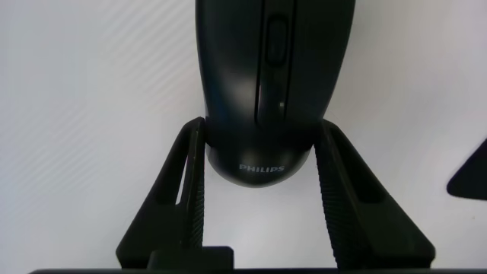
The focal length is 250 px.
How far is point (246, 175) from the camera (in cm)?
11.2
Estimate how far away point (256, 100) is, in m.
0.094
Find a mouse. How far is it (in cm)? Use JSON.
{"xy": [271, 42], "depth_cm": 8.6}
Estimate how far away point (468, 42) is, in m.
0.143
